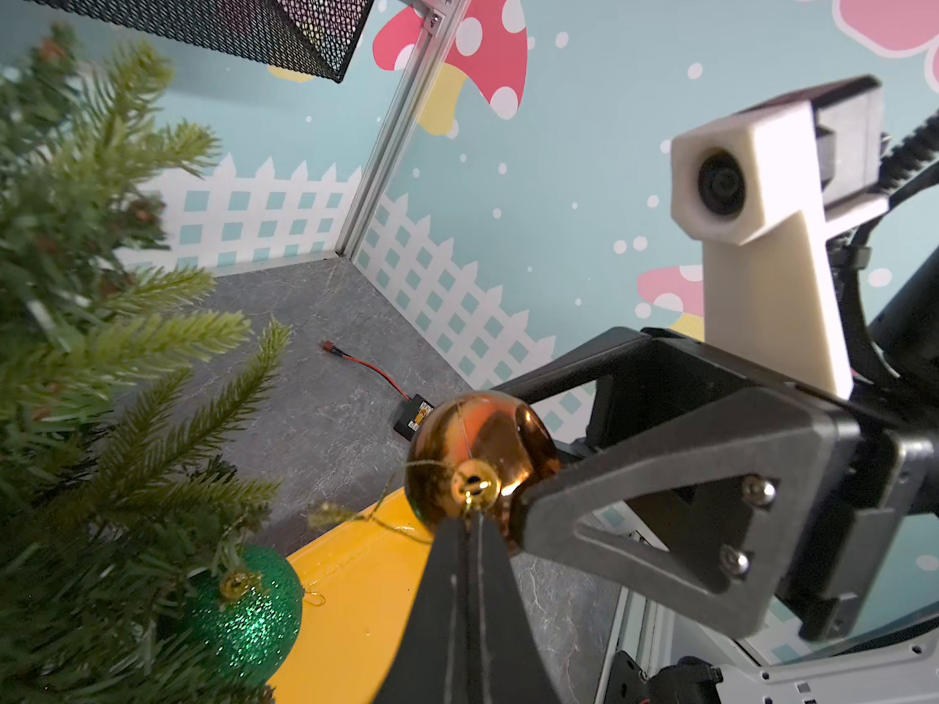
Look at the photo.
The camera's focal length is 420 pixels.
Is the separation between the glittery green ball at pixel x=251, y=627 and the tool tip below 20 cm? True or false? true
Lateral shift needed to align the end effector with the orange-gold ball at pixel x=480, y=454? 0.5 cm right
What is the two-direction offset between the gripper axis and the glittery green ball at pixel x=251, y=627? 8.5 cm left; 8.1 cm down
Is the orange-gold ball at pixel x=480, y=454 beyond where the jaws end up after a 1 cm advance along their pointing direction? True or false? true
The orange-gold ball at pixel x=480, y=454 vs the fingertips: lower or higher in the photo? higher
